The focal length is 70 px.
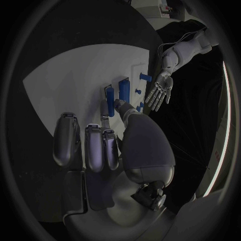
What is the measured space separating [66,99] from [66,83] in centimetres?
2.1

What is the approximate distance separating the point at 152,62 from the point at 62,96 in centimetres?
44.4

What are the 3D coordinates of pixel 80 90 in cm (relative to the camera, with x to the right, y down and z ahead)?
(-6.9, -4.3, 10.4)

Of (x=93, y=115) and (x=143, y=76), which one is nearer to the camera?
(x=93, y=115)

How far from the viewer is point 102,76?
12.9 centimetres

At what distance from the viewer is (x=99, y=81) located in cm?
12.9

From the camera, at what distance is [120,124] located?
9.61 inches

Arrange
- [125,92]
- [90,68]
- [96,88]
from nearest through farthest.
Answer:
1. [90,68]
2. [96,88]
3. [125,92]

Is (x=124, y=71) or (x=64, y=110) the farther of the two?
(x=124, y=71)

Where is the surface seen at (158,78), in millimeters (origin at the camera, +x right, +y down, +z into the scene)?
(226, -187, 314)

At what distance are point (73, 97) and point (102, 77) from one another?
67 mm

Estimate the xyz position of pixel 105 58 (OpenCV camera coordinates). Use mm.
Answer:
(-28, -103, 117)

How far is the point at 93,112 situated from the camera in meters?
0.147

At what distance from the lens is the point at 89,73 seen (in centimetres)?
10.6

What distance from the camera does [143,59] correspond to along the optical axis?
0.735ft

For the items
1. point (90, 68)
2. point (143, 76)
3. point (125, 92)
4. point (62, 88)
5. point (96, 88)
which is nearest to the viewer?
point (62, 88)

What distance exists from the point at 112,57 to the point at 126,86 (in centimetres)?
6.3

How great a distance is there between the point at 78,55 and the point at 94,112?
0.100 metres

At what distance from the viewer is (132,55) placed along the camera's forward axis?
0.170m

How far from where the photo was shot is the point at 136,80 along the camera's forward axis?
22.6 centimetres

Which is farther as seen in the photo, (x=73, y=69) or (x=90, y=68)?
(x=90, y=68)

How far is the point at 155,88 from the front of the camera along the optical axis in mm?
317

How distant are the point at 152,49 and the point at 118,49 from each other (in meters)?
0.276
